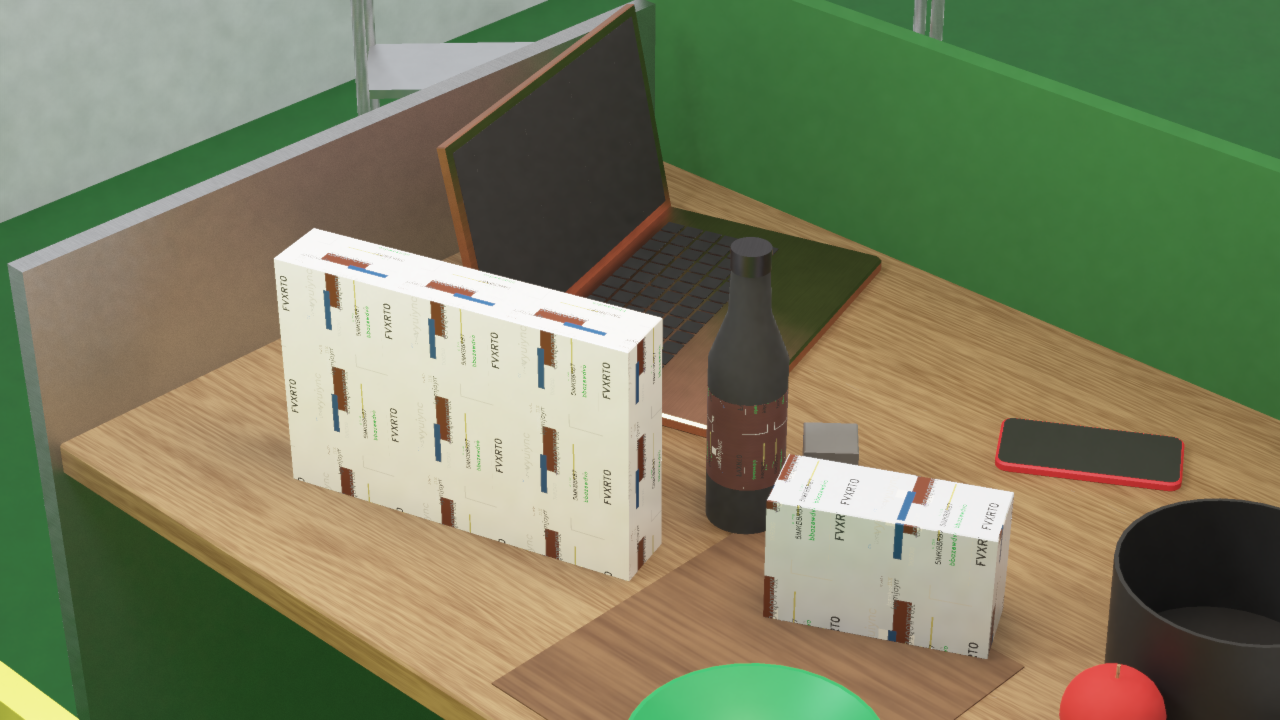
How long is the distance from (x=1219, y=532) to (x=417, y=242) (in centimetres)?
79.0

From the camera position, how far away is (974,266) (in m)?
2.154

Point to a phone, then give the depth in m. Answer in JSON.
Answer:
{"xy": [1090, 454], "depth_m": 1.929}

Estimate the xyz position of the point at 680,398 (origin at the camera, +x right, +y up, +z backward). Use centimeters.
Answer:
(3.3, -3.1, -199.3)

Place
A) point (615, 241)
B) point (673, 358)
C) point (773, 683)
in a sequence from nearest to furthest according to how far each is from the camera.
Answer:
1. point (773, 683)
2. point (673, 358)
3. point (615, 241)

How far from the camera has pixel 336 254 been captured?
1.816 meters

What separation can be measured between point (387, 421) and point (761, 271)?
0.310 metres

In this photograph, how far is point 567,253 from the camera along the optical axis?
2123 mm

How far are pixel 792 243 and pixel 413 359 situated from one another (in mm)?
532

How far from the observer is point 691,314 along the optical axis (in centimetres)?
210.9

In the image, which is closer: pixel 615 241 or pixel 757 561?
pixel 757 561

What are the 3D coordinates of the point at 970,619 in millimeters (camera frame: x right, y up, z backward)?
(230, -181, -1705)

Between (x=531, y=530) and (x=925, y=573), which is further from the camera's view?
(x=531, y=530)

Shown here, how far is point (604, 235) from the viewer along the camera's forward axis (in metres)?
2.177

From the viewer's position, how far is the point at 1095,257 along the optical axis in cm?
205.4

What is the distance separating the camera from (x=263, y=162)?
2.025m

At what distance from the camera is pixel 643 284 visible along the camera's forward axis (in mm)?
2152

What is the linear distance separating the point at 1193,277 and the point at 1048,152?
0.162 metres
